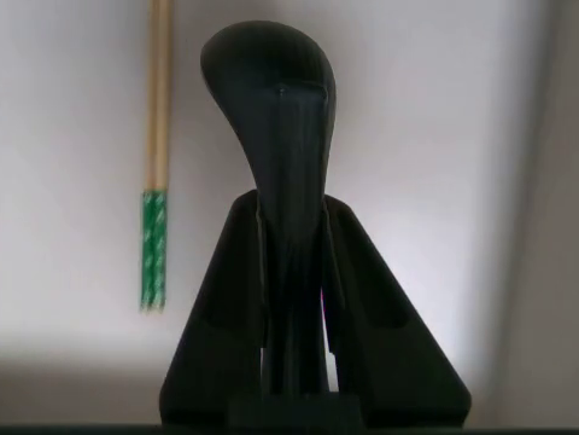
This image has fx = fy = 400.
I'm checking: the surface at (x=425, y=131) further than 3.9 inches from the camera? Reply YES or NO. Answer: YES
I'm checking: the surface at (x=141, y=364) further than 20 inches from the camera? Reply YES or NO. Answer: NO
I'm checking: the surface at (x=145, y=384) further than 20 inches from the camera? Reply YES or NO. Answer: NO
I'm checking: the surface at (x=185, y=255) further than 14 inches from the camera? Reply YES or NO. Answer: NO
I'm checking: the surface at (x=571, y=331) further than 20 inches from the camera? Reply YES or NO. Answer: NO
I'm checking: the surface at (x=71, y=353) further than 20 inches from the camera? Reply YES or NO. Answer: NO
